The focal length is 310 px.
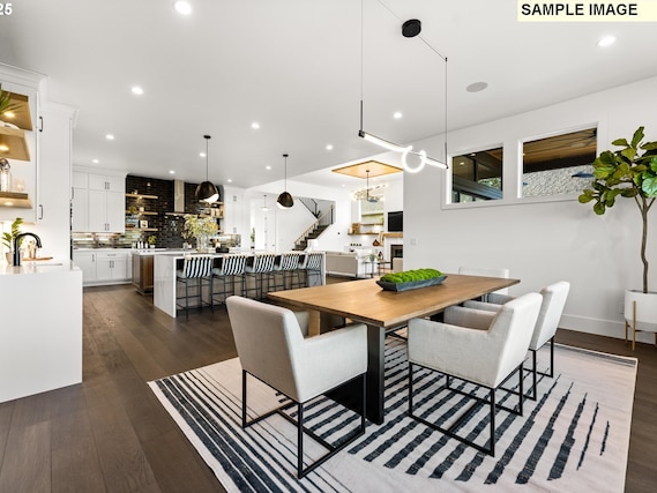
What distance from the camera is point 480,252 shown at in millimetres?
4581

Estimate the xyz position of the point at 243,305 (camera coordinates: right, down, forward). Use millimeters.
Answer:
(-438, 302, 1595)

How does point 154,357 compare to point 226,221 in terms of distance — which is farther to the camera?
point 226,221

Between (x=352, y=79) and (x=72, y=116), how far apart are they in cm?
362

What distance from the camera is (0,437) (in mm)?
1752

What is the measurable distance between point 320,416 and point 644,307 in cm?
339

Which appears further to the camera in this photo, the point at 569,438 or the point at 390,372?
the point at 390,372

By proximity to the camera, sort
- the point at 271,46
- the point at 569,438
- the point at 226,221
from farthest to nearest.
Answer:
1. the point at 226,221
2. the point at 271,46
3. the point at 569,438

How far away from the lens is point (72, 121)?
13.5 ft

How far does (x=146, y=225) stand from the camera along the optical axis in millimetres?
8299

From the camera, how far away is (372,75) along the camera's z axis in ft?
10.6

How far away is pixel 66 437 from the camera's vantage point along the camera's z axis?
175 cm

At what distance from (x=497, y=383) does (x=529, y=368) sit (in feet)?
4.57

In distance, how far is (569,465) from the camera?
5.04 ft

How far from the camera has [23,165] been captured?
3192 millimetres

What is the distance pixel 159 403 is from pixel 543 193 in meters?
4.80

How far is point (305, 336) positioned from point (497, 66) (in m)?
3.16

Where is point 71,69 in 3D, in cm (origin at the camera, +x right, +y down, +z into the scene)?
(-255, -175, 309)

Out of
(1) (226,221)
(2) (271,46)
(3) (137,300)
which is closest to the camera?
(2) (271,46)

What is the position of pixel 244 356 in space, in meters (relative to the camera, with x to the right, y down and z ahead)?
(-0.47, 0.62, 1.75)

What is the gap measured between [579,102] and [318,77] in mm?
3175

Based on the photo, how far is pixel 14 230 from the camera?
3.04 m

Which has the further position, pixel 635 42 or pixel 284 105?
pixel 284 105
